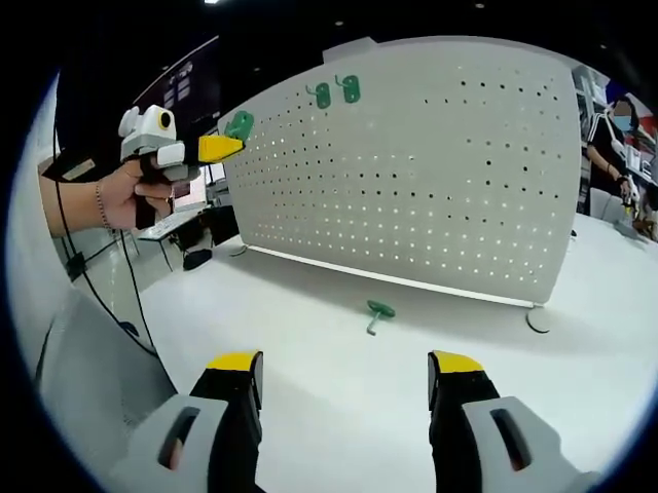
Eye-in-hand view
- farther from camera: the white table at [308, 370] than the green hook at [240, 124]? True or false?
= True.
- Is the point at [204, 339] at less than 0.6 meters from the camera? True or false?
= True.
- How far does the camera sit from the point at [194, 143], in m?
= 0.166
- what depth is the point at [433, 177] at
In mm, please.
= 257
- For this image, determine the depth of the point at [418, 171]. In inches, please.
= 10.4
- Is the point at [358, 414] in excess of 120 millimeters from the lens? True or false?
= True.
